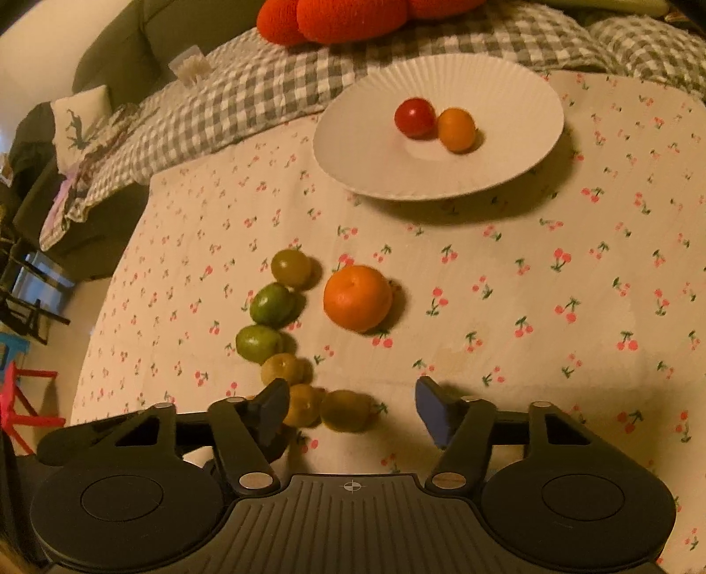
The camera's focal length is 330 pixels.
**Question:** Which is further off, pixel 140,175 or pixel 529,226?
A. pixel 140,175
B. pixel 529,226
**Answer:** A

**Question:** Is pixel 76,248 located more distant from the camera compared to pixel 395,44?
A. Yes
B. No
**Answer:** A

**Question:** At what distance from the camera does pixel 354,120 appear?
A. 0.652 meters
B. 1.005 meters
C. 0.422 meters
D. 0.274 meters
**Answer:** D

